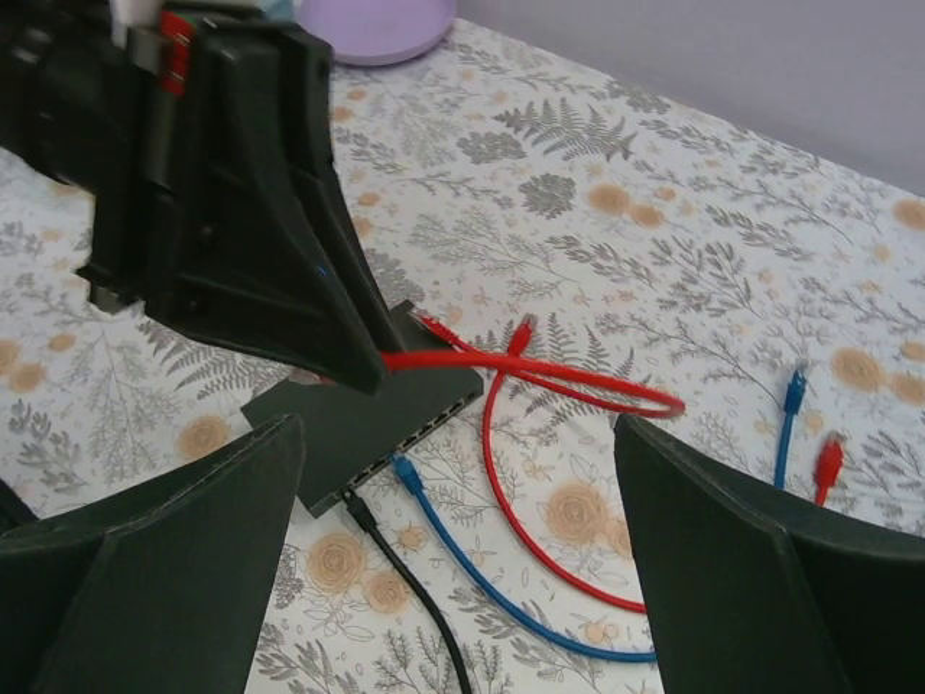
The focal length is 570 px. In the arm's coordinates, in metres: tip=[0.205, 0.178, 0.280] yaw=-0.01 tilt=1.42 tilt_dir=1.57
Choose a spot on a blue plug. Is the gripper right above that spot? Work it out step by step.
Blue plug: pixel (408, 474)
Spot straight below the gripper: (477, 593)
Error right in the picture ≈ -0.049 m
Error up in the picture ≈ 0.078 m
Picture right, in the arm's axes = (cos(yaw), sin(yaw)) = (cos(-0.01), sin(-0.01)) = (1.000, -0.010)
Picture up, in the arm's axes = (-sin(yaw), cos(yaw)) = (0.010, 1.000)
Move = error right * picture right + error up * picture up = -0.049 * (1.000, -0.010) + 0.078 * (0.010, 1.000) = (-0.048, 0.078) m
New position = tip + move = (0.205, 0.178) + (-0.048, 0.078) = (0.157, 0.256) m
Distance to move = sqrt((-0.048)^2 + 0.078^2) = 0.092 m
Lined up (within 0.02 m)? 0.092 >= 0.02, so no
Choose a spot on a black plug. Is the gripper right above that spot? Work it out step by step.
Black plug: pixel (356, 509)
Spot straight below the gripper: (477, 593)
Error right in the picture ≈ -0.084 m
Error up in the picture ≈ 0.052 m
Picture right, in the arm's axes = (cos(yaw), sin(yaw)) = (cos(-0.01), sin(-0.01)) = (1.000, -0.010)
Picture up, in the arm's axes = (-sin(yaw), cos(yaw)) = (0.010, 1.000)
Move = error right * picture right + error up * picture up = -0.084 * (1.000, -0.010) + 0.052 * (0.010, 1.000) = (-0.083, 0.053) m
New position = tip + move = (0.205, 0.178) + (-0.083, 0.053) = (0.122, 0.231) m
Distance to move = sqrt((-0.083)^2 + 0.053^2) = 0.098 m
Lined up (within 0.02 m)? 0.098 >= 0.02, so no
